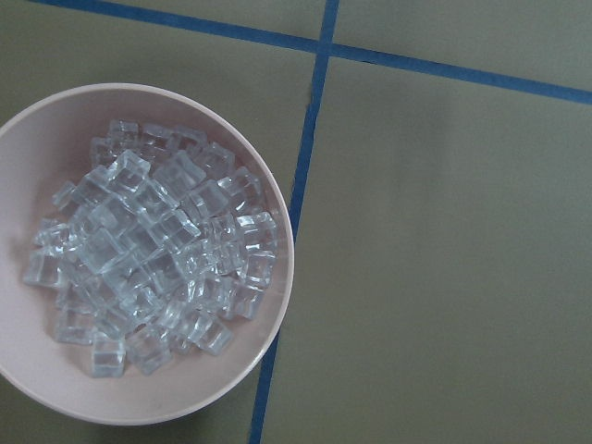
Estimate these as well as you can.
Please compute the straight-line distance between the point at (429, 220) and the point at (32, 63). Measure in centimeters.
33.8 centimeters
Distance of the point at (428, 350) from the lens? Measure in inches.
13.9 inches
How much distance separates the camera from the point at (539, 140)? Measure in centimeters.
34.4 centimeters
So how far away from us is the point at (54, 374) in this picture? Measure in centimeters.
27.6 centimeters
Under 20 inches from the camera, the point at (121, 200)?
yes
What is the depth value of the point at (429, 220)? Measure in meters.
0.347 meters
